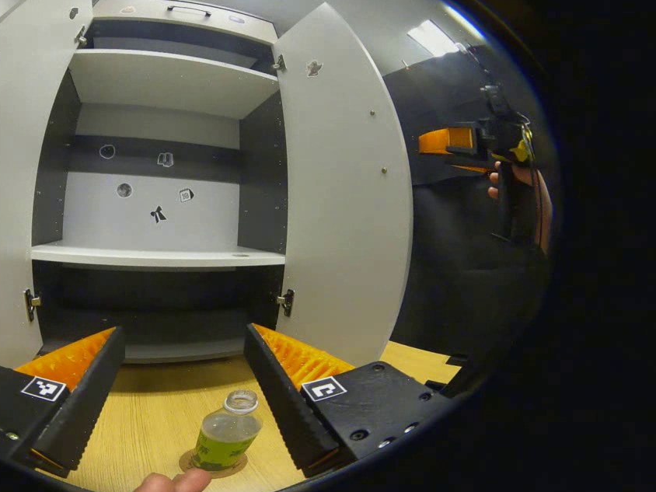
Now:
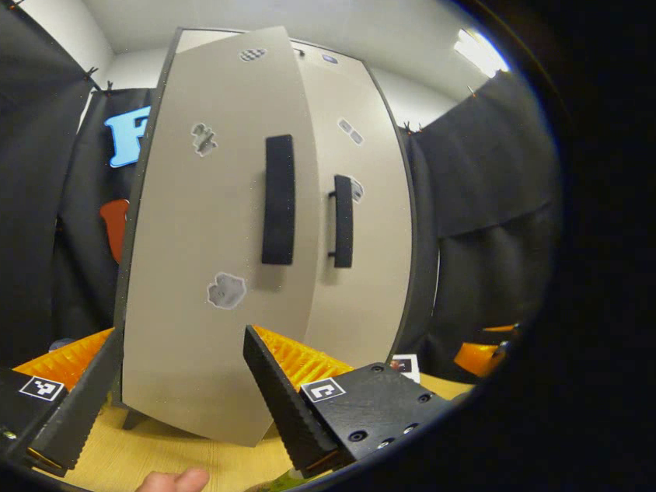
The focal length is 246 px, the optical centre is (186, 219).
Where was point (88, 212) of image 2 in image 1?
hidden
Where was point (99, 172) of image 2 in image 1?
hidden
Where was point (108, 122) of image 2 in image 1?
hidden
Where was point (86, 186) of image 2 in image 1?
hidden
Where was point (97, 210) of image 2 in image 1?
hidden
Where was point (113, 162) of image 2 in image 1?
hidden
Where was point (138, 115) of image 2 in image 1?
hidden
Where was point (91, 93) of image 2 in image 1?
hidden
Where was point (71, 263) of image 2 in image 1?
out of view
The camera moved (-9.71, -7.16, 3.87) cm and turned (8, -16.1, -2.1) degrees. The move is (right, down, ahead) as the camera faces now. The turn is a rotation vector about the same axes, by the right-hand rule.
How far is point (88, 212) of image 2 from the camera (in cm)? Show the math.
In image 1: hidden, so can't triangulate
Depth by eye ≈ 102.5 cm
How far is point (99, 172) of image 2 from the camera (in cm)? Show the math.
In image 1: hidden, so can't triangulate
Depth by eye ≈ 109.8 cm
